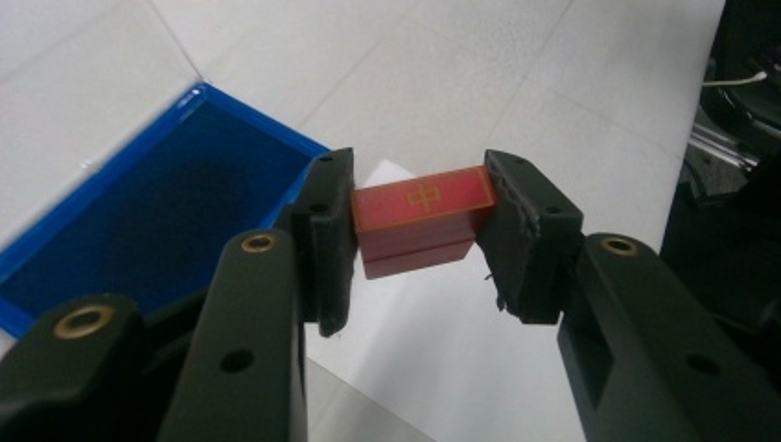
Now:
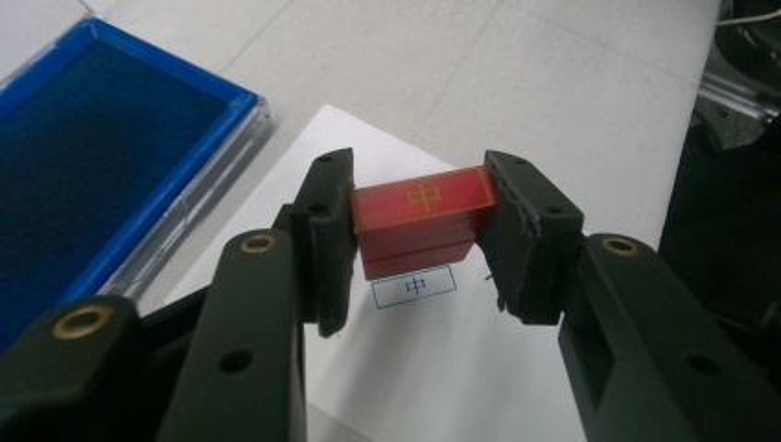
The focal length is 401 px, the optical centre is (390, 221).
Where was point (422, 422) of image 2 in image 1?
[466, 423]
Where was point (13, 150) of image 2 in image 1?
[145, 189]
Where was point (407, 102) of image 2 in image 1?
[450, 161]
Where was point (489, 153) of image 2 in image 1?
on the gripper
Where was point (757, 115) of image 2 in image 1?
[738, 163]
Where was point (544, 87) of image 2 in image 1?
[559, 153]
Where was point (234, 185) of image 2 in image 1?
hidden
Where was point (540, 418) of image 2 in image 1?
[558, 424]
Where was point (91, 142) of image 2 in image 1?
[204, 185]
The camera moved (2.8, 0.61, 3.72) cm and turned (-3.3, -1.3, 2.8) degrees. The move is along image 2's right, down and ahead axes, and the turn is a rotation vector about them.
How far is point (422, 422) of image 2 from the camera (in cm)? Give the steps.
Match in image 1: (466, 423)
Lens distortion: small
Corrected for the turn = (466, 423) rotated by (3.3, 1.3, -2.8) degrees = (482, 392)
Disparity in x = 482 - 422 = 60 px
Pixels from centre = 482 - 390 = 92 px
Depth = (focal length × move right - pixels from centre × move ahead) / disparity = (401 × 2.8 - 92 × 3.72) / 60 = (1122.8 - 342.24) / 60 = 780.56 / 60 = 13.0 cm
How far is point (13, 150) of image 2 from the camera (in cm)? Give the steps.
Match in image 1: (145, 189)
Lens distortion: small
Corrected for the turn = (145, 189) rotated by (3.3, 1.3, -2.8) degrees = (154, 178)
Disparity in x = 154 - 13 = 141 px
Pixels from centre = 154 - 390 = -236 px
Depth = (focal length × move right - pixels from centre × move ahead) / disparity = (401 × 2.8 - (-236) × 3.72) / 141 = (1122.8 - (-877.92)) / 141 = 2000.72 / 141 = 14.2 cm
